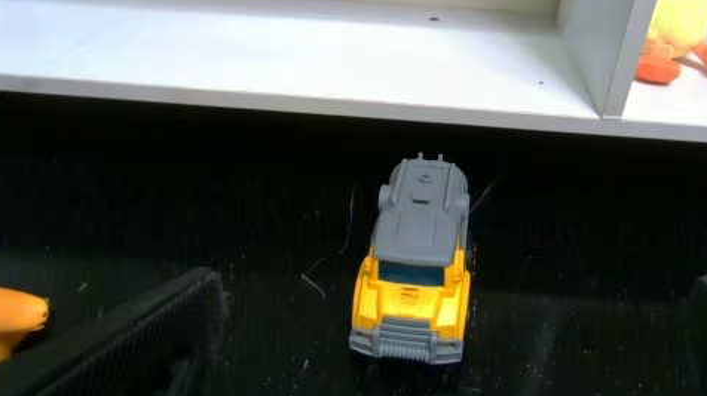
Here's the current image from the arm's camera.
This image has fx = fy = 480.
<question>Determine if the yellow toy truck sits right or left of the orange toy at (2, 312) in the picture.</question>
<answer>right</answer>
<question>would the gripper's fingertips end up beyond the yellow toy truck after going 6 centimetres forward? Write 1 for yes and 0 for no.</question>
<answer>0</answer>
